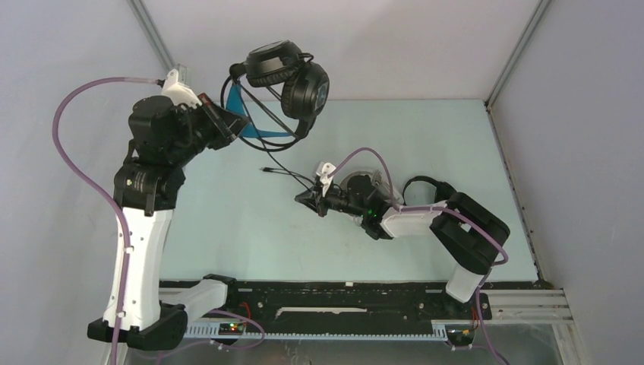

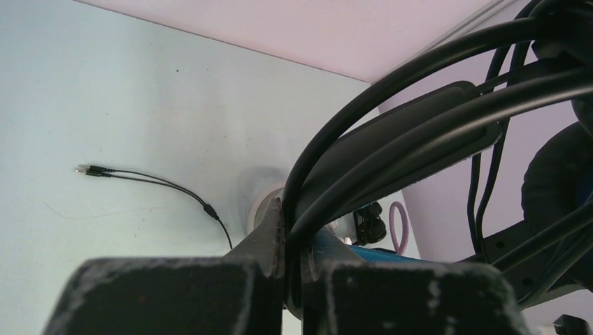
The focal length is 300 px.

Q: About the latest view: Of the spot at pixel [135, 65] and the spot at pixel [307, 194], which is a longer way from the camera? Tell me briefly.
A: The spot at pixel [135, 65] sits farther back.
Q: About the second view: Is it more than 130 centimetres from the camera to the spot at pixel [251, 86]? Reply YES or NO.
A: NO
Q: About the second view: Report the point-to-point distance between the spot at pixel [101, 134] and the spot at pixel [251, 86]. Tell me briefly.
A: Just about 34.5 centimetres.
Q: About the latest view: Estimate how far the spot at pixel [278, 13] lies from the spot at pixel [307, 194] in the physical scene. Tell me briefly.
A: ~67.4 centimetres
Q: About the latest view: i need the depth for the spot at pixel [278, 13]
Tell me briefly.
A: Its depth is about 67.7 centimetres.
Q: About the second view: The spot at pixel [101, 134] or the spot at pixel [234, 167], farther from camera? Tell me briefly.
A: Farther: the spot at pixel [234, 167]
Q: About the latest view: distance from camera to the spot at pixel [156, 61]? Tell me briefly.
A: The spot at pixel [156, 61] sits about 59.8 centimetres away.
